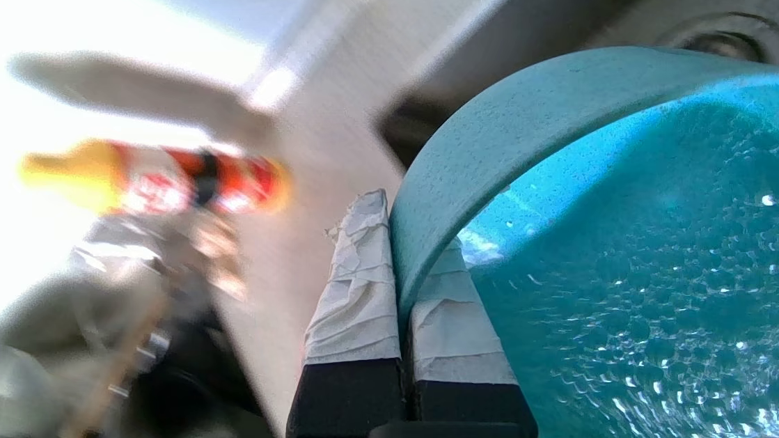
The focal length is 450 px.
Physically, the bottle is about 230 millimeters in length.
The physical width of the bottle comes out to 51 millimeters.
